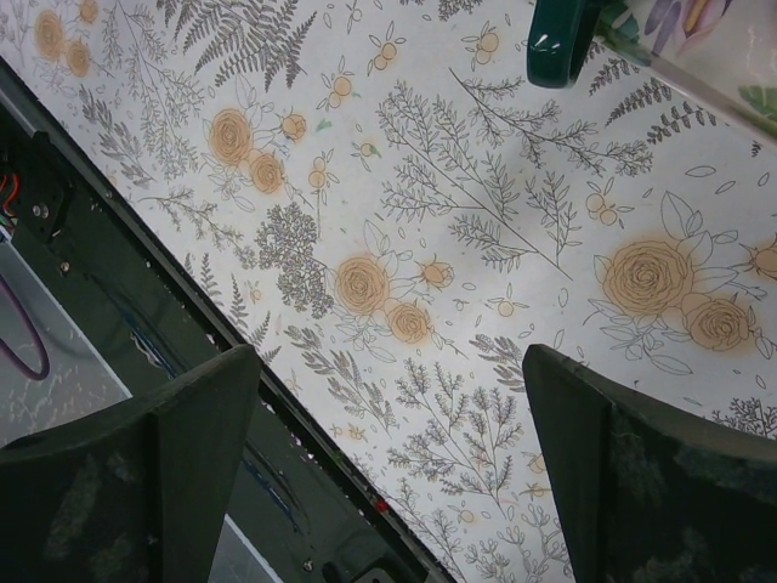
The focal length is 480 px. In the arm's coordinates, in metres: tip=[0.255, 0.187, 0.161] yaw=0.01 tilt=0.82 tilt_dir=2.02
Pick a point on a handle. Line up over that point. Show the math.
Handle: at (562, 23)
Where the gripper would land: (495, 293)
Error right in the picture: about 0.045 m
Error up in the picture: about 0.106 m
Picture right, in the arm's axes = (cos(yaw), sin(yaw)) = (cos(0.01), sin(0.01)) = (1.000, 0.010)
Picture up, in the arm's axes = (-sin(yaw), cos(yaw)) = (-0.010, 1.000)
Move = error right * picture right + error up * picture up = 0.045 * (1.000, 0.010) + 0.106 * (-0.010, 1.000) = (0.044, 0.106) m
Target = tip + move = (0.255, 0.187) + (0.044, 0.106) = (0.299, 0.293) m
Length of the move = sqrt(0.044^2 + 0.106^2) = 0.115 m
Lined up before moving (within 0.02 m)? 0.115 >= 0.02, so no
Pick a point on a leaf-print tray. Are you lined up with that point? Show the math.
Leaf-print tray: at (710, 47)
Where the gripper would land: (495, 293)
Error right in the picture: about 0.101 m
Error up in the picture: about 0.120 m
Picture right, in the arm's axes = (cos(yaw), sin(yaw)) = (cos(0.01), sin(0.01)) = (1.000, 0.010)
Picture up, in the arm's axes = (-sin(yaw), cos(yaw)) = (-0.010, 1.000)
Move = error right * picture right + error up * picture up = 0.101 * (1.000, 0.010) + 0.120 * (-0.010, 1.000) = (0.100, 0.121) m
Target = tip + move = (0.255, 0.187) + (0.100, 0.121) = (0.355, 0.308) m
Length of the move = sqrt(0.100^2 + 0.121^2) = 0.157 m
Lined up (within 0.02 m)? 0.157 >= 0.02, so no
